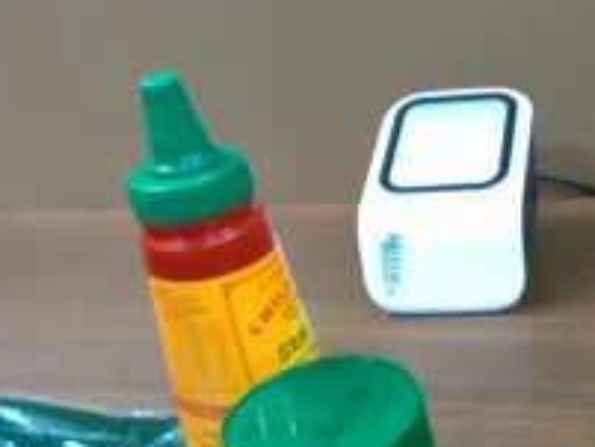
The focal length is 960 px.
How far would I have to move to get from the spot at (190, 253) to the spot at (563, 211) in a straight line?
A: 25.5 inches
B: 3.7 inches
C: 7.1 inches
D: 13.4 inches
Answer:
D: 13.4 inches
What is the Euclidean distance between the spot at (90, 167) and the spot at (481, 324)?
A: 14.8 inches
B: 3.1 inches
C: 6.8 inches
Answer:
A: 14.8 inches
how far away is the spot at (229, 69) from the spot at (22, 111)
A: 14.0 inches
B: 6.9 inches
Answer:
B: 6.9 inches
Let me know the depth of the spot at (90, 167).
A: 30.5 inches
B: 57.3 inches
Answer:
A: 30.5 inches
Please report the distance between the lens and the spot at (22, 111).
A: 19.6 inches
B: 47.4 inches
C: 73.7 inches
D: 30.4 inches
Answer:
D: 30.4 inches
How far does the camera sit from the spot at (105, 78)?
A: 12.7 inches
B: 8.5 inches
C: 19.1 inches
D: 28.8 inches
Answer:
D: 28.8 inches
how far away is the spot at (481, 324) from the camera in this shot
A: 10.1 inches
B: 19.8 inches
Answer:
B: 19.8 inches
